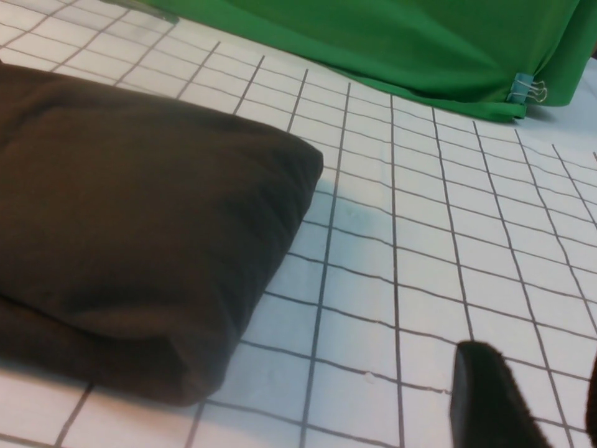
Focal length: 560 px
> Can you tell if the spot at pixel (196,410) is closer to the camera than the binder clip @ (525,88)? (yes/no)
yes
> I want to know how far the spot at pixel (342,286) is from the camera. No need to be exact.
355 mm
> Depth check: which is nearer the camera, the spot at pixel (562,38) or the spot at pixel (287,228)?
the spot at pixel (287,228)
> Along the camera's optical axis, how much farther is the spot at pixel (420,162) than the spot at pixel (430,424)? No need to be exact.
226 mm
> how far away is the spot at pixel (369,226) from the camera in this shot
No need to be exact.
414 mm
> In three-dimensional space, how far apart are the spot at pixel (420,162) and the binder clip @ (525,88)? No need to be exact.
200 mm
